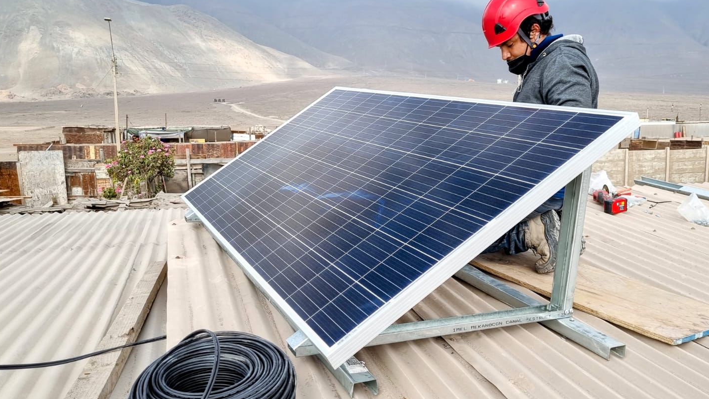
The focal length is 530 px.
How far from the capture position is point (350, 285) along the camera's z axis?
9.70 ft

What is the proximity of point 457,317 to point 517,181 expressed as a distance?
100 cm

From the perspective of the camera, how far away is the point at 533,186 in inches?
114

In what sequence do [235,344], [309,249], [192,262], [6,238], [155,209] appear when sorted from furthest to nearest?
1. [155,209]
2. [6,238]
3. [192,262]
4. [309,249]
5. [235,344]

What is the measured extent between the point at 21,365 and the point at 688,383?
3.90 m

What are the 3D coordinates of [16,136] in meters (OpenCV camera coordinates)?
(-32.16, -6.05, 51.04)

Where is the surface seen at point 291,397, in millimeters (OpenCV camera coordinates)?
(-300, 948, 2543)

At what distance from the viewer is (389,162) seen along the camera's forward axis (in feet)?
13.2

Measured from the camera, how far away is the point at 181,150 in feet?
95.2

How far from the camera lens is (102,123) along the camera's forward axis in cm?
6156

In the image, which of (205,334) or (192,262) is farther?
(192,262)

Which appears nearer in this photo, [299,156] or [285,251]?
[285,251]

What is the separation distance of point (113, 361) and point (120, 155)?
23012mm

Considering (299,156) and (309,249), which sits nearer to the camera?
(309,249)

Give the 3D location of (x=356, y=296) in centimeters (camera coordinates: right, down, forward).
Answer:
(1, 52, 286)

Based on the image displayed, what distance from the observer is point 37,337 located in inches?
167

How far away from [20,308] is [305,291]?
10.5 feet

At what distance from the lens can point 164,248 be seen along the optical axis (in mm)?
6647

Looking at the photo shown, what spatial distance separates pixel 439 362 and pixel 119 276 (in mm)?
3800

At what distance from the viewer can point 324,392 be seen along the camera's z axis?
9.66 ft

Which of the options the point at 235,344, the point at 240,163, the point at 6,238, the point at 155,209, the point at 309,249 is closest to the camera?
the point at 235,344

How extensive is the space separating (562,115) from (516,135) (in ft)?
1.02

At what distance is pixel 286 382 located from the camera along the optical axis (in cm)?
255
